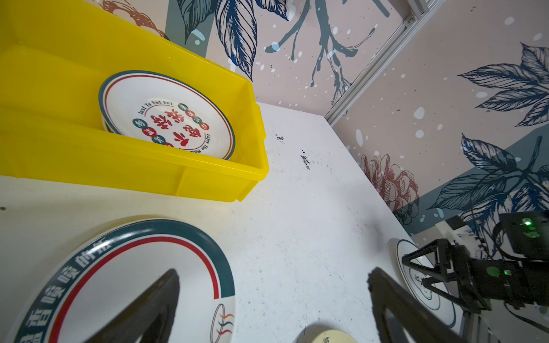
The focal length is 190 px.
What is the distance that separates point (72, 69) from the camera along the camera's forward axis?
310 millimetres

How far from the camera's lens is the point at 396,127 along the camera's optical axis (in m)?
0.666

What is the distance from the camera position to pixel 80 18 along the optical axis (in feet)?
0.926

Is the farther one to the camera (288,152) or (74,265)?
(288,152)

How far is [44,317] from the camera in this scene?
0.158 m

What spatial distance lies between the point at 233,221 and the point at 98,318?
17.3cm

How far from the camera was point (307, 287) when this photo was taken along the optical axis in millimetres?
314

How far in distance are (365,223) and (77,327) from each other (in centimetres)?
54.0

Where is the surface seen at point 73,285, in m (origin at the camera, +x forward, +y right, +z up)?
(0.177, -0.184, -0.101)

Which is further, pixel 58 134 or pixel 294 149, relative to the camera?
pixel 294 149

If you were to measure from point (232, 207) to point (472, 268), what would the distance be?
0.420m

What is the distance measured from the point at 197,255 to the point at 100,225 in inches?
4.43

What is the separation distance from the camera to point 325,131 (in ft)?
2.396

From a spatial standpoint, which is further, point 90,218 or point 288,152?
point 288,152

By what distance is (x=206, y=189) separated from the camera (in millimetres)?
279

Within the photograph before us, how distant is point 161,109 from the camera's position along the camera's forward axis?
323 mm

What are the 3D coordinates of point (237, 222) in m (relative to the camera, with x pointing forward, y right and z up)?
(0.315, -0.059, -0.084)
